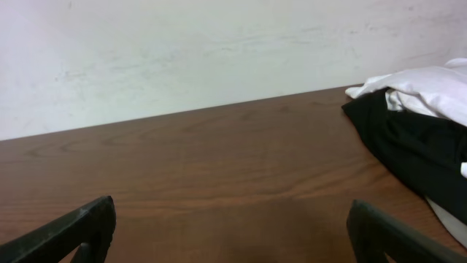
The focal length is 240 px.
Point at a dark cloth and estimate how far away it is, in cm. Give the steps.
Position in the image: (416, 142)
Edges: (397, 176), (434, 118)
Span in the image = sqrt((434 - 397)**2 + (176 - 118)**2) = 69 px
Physical span ~ 9.3 cm
Depth = focal length * physical span / span in the image = 240 * 9.3 / 69 = 32.3 cm
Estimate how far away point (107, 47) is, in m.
0.547
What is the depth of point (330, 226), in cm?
27.0
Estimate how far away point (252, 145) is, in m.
0.438
